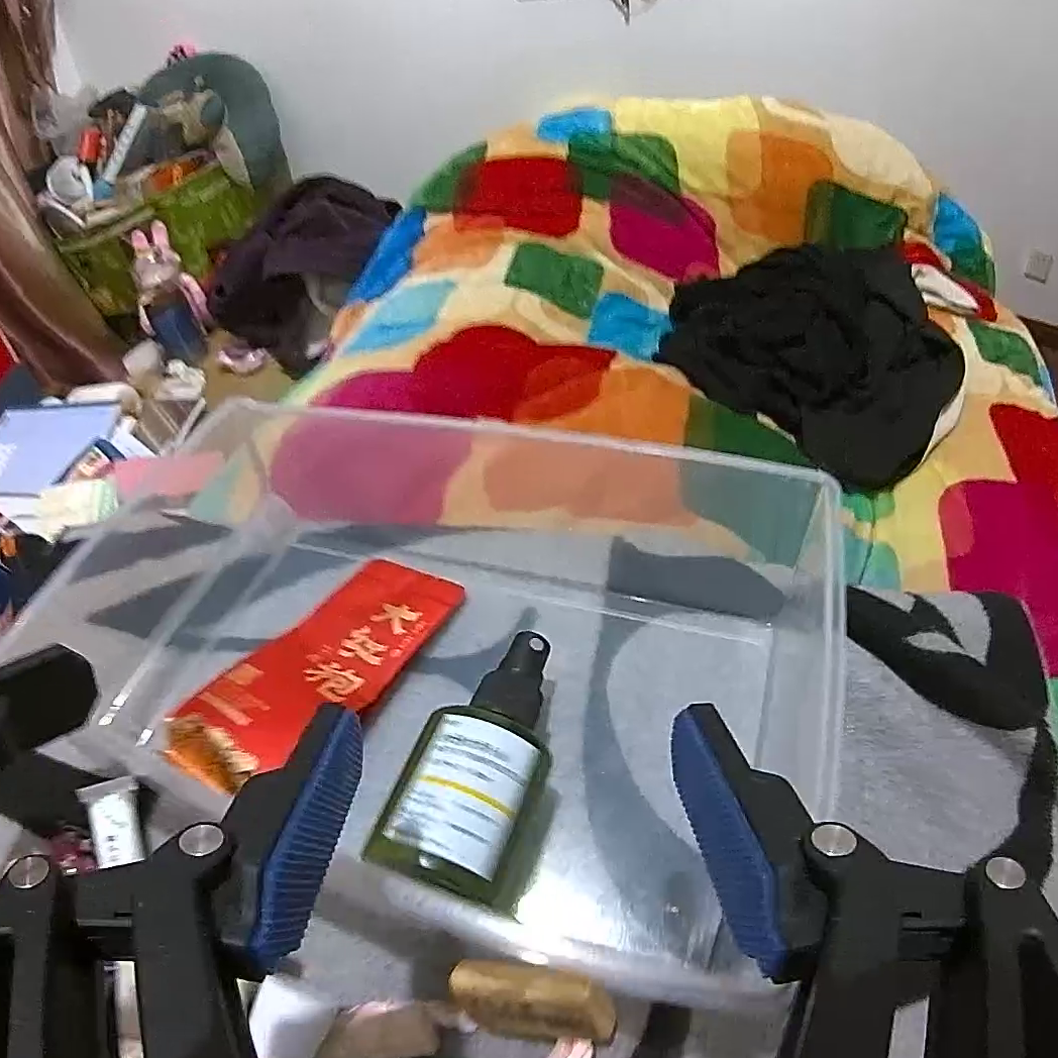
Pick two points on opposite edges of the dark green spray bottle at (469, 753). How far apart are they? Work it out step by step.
Real size: about 3.9 cm
Opposite edges: (421, 735), (543, 782)
Size in the image = sqrt((543 - 421)^2 + (782 - 735)^2) = 131 px
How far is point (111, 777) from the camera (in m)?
0.209
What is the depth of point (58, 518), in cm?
63.4
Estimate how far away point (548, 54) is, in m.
1.148
